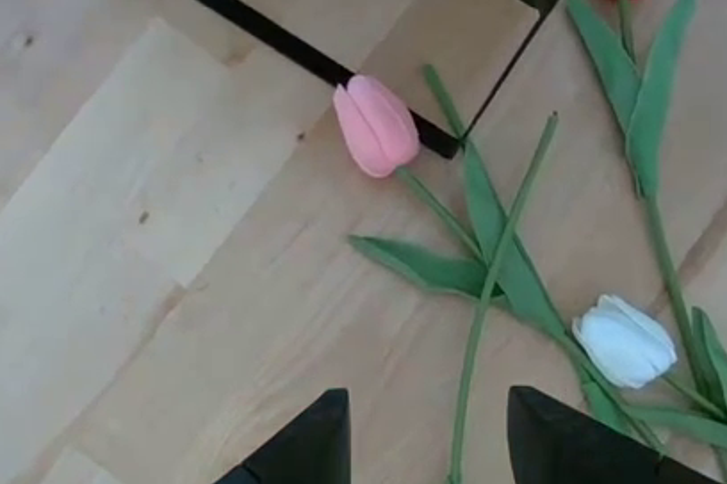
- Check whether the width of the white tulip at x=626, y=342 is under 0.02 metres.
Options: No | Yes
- No
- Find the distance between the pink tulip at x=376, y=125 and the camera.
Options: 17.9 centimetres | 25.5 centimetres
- 25.5 centimetres
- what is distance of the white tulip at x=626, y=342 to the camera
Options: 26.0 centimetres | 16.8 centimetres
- 26.0 centimetres
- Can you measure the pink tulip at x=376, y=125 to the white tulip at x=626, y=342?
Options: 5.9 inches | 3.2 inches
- 5.9 inches
